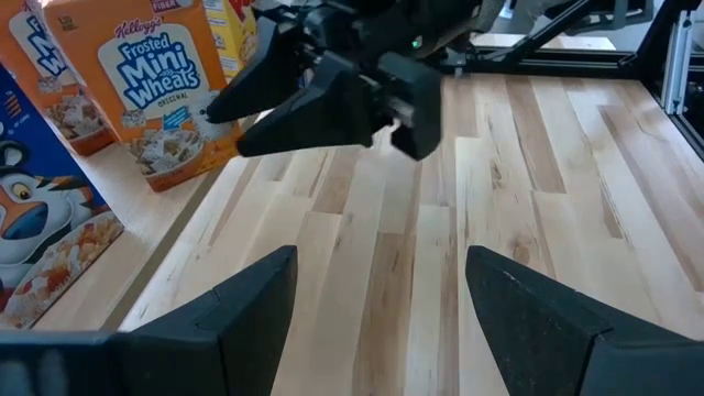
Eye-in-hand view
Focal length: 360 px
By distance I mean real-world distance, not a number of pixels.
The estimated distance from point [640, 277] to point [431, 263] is 21 cm.
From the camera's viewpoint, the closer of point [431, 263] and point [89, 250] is point [89, 250].
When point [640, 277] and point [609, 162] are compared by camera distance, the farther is point [609, 162].
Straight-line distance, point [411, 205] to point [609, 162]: 28 cm.
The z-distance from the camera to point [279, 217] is 43 cm.
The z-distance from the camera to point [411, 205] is 43 cm.
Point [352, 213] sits 42 cm from the camera.
